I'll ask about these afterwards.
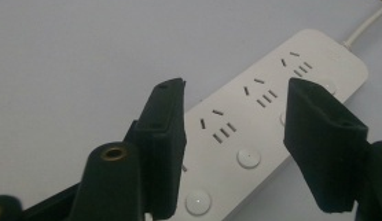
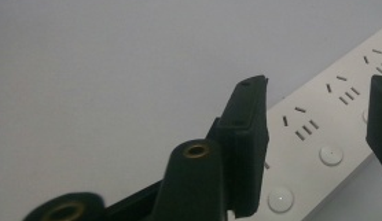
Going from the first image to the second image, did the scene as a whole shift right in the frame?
yes
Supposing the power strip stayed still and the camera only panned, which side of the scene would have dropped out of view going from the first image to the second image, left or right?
right
